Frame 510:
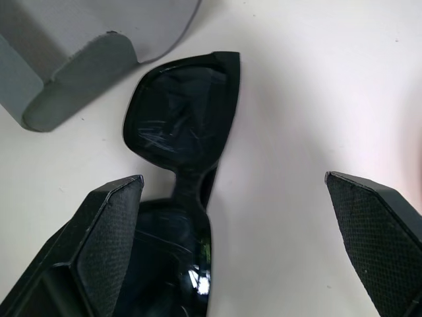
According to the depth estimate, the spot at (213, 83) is 125 millimetres from the camera.
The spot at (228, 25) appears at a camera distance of 155 millimetres.
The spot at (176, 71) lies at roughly 126 millimetres from the camera.
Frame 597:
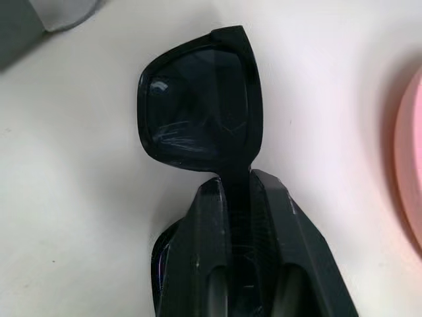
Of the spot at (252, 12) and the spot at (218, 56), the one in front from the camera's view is the spot at (218, 56).
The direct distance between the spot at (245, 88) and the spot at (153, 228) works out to 67 millimetres.
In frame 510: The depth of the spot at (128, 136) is 120 millimetres.
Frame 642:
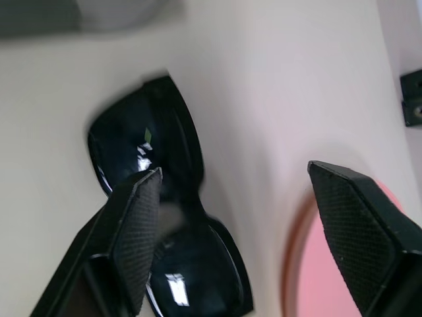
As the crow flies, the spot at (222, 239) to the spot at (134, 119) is 72 millimetres.
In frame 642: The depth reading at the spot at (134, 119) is 118 millimetres.
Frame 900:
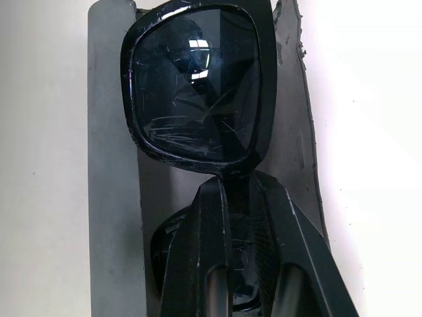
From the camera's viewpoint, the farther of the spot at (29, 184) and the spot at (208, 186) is the spot at (29, 184).
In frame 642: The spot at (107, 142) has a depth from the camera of 116 millimetres.
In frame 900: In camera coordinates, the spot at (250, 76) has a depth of 89 millimetres.
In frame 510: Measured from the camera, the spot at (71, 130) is 124 millimetres away.
